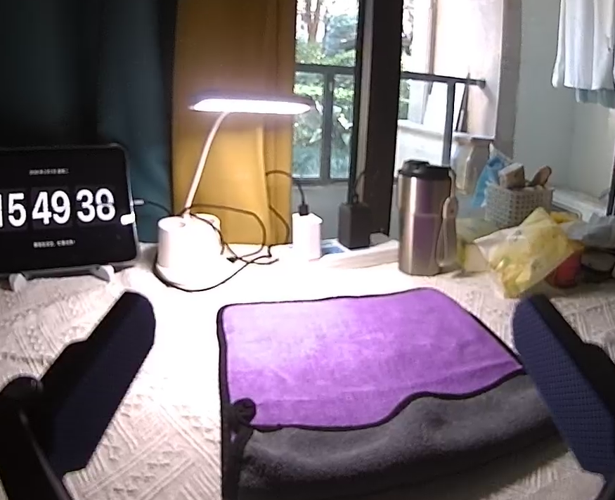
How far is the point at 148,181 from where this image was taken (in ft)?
2.078

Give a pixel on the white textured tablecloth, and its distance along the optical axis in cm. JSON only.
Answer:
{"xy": [109, 468], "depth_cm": 26.6}

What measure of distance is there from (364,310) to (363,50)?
1.626 feet

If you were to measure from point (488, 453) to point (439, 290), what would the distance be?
0.331m

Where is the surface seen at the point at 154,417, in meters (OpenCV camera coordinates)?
(-0.128, 0.145, 0.329)

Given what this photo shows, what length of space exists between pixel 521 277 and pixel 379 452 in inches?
14.46

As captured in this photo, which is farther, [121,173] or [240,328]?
[121,173]

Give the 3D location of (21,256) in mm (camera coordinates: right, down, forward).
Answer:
(-392, 26, 499)

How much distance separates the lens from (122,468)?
0.270 metres

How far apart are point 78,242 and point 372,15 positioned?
63.0 cm

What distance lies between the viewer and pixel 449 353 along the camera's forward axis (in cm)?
42.9

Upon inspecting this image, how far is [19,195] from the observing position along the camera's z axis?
0.506 m

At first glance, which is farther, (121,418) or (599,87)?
(599,87)

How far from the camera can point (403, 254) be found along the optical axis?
0.638m

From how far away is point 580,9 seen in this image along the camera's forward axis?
1511 millimetres

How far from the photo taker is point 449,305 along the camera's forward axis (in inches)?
20.86

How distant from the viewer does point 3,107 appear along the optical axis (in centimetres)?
51.2

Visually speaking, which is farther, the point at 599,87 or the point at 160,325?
the point at 599,87
